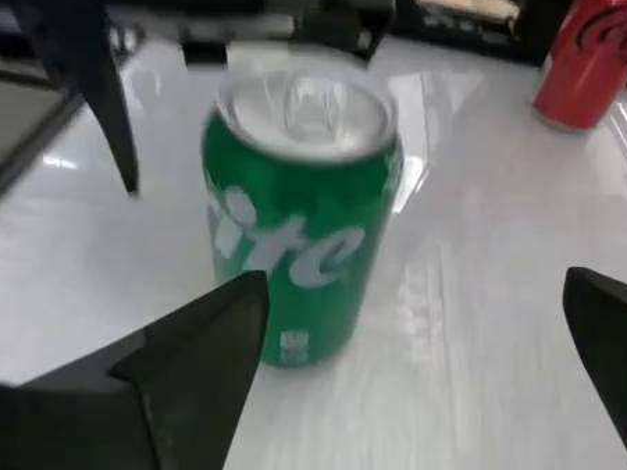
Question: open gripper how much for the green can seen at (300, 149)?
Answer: 5.9 centimeters

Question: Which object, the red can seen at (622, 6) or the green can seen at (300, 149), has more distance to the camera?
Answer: The red can

